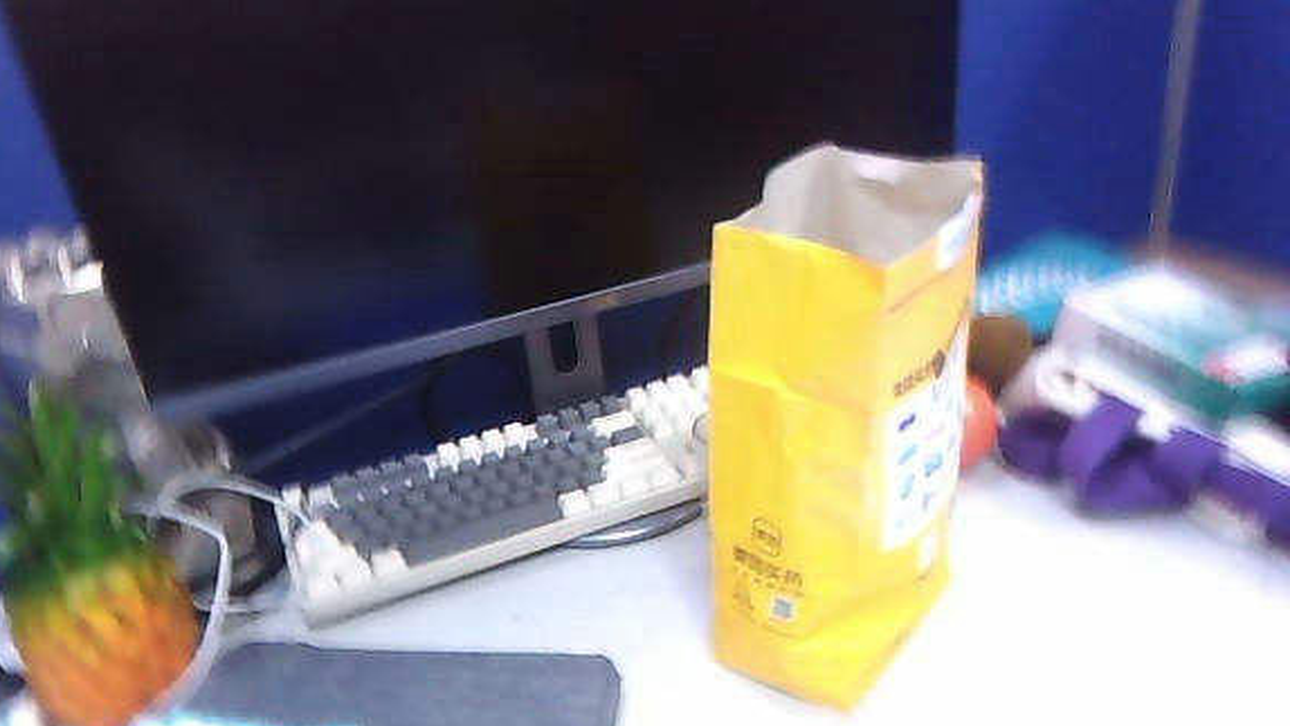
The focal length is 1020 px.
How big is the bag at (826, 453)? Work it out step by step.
Physical size ~ 30.7 cm
Edge pixels: (805, 695), (854, 151)
Size in the image = sqrt((854 - 805)**2 + (695 - 151)**2) = 546 px
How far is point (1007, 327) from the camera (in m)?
0.808
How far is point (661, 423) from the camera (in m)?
0.814
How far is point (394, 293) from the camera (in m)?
0.666
